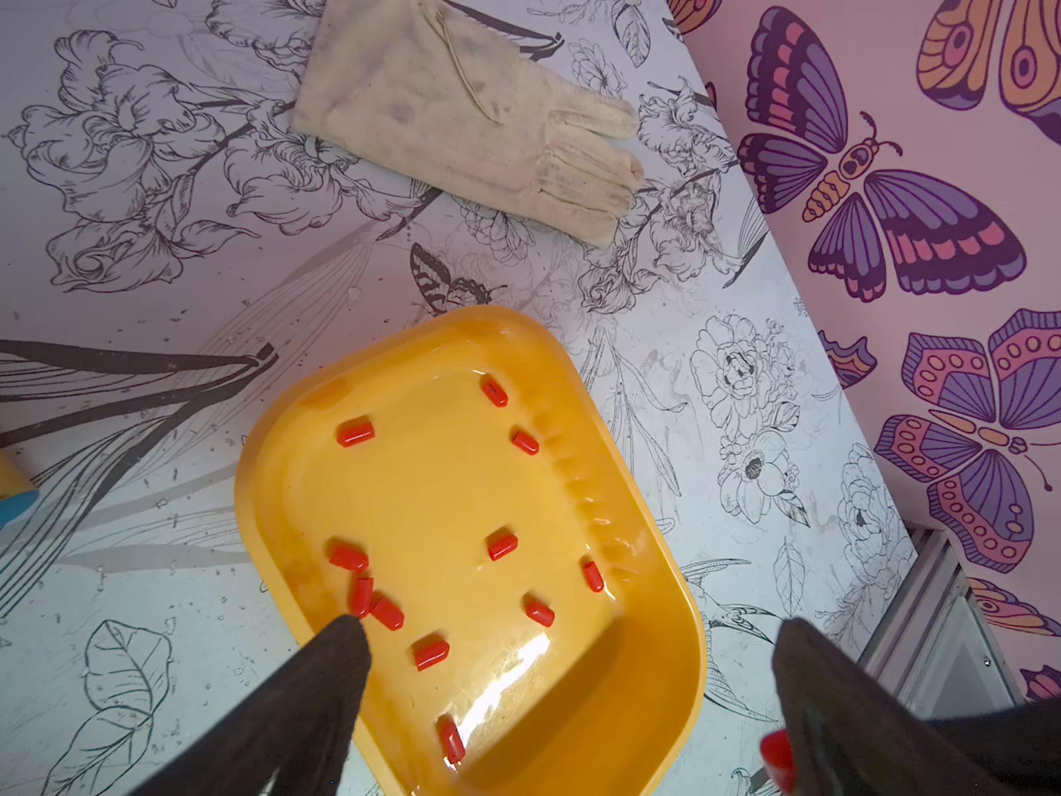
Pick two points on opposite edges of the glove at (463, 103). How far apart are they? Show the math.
Actual span ≈ 24.8 cm
Opposite edges: (314, 43), (644, 177)
Span in pixels = sqrt((644 - 314)^2 + (177 - 43)^2) = 356 px
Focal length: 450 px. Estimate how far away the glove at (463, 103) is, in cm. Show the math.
Distance from the camera = focal length * actual span / span in pixels = 450 * 24.8 / 356 = 31.3 cm
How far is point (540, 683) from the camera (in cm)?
27.1
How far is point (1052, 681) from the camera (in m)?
0.494
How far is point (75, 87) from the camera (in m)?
0.222
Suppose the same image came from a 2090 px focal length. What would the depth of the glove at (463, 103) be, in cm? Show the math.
Distance from the camera = focal length * actual span / span in pixels = 2090 * 24.8 / 356 = 145.6 cm
